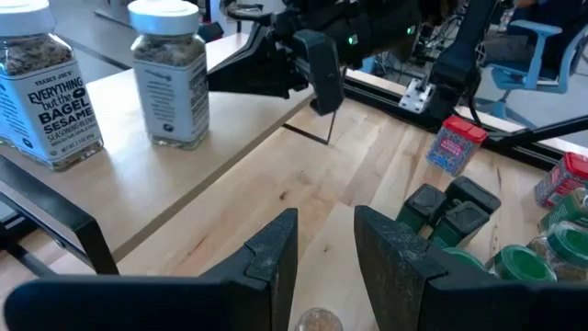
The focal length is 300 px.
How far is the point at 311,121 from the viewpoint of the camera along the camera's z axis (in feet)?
1.982

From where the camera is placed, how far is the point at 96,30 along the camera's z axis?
2966mm

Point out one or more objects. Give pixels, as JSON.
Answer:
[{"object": "small cork-topped jar", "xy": [316, 321]}]

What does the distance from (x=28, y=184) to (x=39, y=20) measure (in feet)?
0.309

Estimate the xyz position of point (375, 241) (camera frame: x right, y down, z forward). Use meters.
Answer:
(0.022, 0.020, 0.083)

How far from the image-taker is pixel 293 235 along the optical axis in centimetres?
8.5

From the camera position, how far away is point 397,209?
17.52 inches

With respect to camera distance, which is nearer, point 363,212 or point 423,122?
point 363,212

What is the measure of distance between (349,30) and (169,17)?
5.63 inches

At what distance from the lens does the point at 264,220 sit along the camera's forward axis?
1.300 feet

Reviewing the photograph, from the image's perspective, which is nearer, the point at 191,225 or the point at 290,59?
the point at 290,59

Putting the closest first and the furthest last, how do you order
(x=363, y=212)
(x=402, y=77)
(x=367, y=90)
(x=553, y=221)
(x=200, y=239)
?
(x=363, y=212)
(x=200, y=239)
(x=553, y=221)
(x=367, y=90)
(x=402, y=77)

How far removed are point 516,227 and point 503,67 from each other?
1571 millimetres

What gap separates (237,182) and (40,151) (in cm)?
25.7

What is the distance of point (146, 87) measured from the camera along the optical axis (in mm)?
220

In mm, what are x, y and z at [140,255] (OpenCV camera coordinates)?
(-176, 98, 335)

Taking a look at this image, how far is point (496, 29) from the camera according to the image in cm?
169.5

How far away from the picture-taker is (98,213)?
19.6cm
